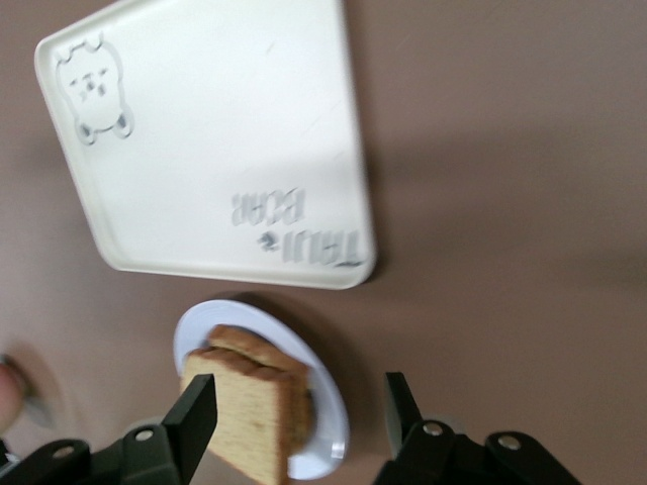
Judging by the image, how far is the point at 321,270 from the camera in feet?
1.135

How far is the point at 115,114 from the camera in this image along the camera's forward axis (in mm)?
411

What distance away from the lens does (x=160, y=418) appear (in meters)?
0.599

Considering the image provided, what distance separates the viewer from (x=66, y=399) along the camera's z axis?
0.772 meters

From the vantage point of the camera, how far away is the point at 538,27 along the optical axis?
0.714 ft

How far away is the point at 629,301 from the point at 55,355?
858 millimetres

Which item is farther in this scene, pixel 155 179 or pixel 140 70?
pixel 155 179

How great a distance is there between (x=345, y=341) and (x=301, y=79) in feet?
0.752

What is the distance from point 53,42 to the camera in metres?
0.419

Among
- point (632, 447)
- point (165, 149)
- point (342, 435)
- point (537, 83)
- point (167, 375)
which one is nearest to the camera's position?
point (537, 83)

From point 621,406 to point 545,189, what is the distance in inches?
6.31

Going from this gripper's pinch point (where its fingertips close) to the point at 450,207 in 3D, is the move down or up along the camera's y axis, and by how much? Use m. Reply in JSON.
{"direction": "up", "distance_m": 0.085}

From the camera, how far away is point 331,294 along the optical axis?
355 mm

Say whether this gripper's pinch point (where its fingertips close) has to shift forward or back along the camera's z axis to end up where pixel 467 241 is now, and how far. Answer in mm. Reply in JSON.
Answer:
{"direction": "forward", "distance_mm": 115}

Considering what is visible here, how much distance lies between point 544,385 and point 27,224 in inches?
27.83

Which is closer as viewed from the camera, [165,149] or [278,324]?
[278,324]

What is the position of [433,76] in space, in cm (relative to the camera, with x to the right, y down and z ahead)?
(7.0, -10.9, 25.3)

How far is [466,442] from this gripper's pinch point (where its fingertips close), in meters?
0.073

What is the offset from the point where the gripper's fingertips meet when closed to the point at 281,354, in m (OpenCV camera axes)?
(-0.030, 0.042, 0.198)

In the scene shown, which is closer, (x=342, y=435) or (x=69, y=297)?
(x=342, y=435)

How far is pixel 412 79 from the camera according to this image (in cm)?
25.9

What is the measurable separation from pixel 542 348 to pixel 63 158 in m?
0.559

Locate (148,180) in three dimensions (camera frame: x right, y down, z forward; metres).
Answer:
(-0.193, -0.069, 0.422)

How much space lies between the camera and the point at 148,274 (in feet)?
1.586

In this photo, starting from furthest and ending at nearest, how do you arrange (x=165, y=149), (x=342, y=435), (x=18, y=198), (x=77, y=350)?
(x=77, y=350)
(x=18, y=198)
(x=165, y=149)
(x=342, y=435)

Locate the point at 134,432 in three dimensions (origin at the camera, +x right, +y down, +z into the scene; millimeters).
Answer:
(-54, 54, 110)

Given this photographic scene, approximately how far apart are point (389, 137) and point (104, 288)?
0.468 meters
